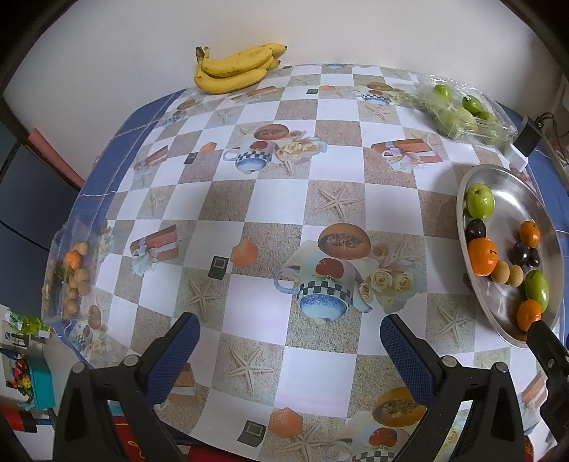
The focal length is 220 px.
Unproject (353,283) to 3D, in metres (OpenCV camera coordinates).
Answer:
(0.061, 0.031, 0.196)

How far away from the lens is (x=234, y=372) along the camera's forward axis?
182 millimetres

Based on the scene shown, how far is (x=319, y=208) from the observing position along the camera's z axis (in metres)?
0.232

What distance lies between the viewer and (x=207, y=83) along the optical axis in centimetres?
35.6

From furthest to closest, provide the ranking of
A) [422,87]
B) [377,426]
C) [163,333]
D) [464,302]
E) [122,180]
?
1. [122,180]
2. [422,87]
3. [163,333]
4. [464,302]
5. [377,426]

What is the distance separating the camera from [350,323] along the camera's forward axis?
0.607 ft

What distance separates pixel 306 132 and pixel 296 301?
0.231 meters

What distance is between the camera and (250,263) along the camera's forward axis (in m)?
0.222

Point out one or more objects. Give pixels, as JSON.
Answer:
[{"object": "orange", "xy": [72, 259]}]

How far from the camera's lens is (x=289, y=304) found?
0.200 meters

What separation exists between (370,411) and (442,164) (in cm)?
30.5

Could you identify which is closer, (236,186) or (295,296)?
(295,296)

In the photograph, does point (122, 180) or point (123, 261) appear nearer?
point (123, 261)

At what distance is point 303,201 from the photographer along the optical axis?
0.783 feet

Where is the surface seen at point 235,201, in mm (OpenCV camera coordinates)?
(-64, -58, 255)

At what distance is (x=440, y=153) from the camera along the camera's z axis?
233mm

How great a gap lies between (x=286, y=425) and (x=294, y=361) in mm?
65

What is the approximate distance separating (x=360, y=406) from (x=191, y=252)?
241 mm
